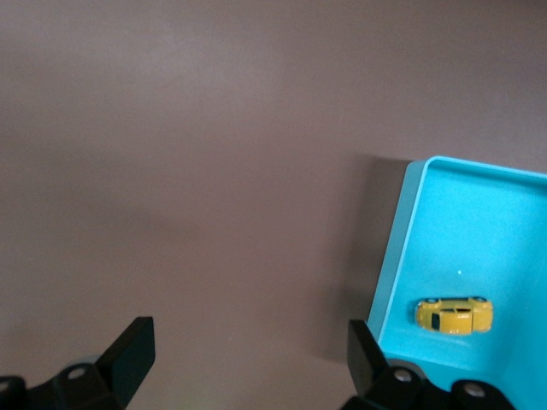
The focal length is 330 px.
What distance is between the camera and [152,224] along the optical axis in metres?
0.52

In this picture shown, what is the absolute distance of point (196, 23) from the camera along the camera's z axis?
457 mm

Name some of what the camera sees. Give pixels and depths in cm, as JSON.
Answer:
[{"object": "yellow beetle car", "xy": [454, 315], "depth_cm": 45.9}, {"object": "teal bin", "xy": [399, 235], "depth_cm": 39.3}]

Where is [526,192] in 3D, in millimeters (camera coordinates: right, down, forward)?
(345, -19, 450)

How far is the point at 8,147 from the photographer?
0.52m

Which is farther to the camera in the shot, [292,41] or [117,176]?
[117,176]

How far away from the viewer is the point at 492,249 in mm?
468

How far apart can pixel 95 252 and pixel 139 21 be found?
0.36 m

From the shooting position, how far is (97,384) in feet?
0.34

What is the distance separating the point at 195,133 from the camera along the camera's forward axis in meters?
0.48

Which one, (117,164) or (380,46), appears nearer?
(380,46)

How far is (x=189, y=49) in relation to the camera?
1.524ft

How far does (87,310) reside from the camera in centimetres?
55.7

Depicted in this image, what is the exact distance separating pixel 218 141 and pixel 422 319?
15.55 inches

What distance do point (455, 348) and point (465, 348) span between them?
0.01 m

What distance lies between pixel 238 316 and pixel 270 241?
13.7 centimetres

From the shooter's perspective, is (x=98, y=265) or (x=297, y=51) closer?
(x=297, y=51)

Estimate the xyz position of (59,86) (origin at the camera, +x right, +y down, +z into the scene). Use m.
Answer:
(-0.326, -0.181, 0.494)
